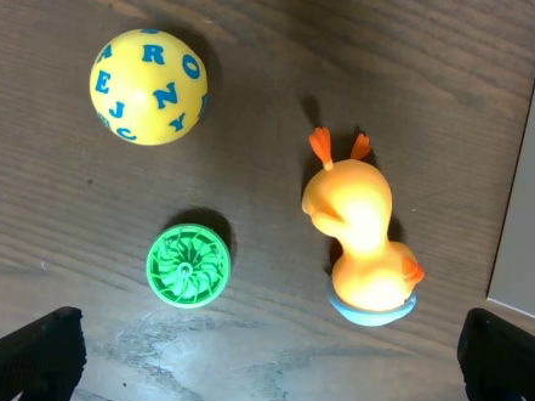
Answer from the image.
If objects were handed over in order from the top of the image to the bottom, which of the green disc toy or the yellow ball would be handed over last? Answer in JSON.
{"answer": "the green disc toy"}
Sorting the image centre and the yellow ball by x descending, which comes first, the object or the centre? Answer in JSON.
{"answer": "the centre"}
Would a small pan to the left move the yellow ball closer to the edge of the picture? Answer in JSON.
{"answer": "no"}
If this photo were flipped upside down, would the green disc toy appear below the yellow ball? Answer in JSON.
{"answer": "no"}
